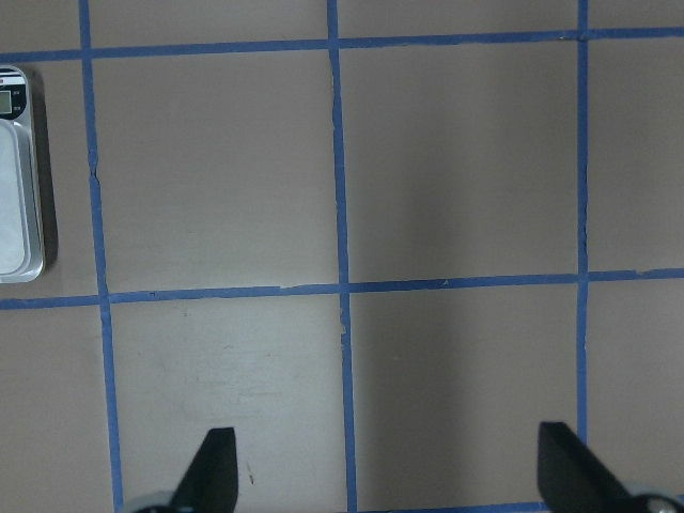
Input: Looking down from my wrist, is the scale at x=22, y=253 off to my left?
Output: Yes.
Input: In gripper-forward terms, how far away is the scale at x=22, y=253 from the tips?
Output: 0.311 meters.
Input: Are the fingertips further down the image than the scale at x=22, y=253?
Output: Yes.
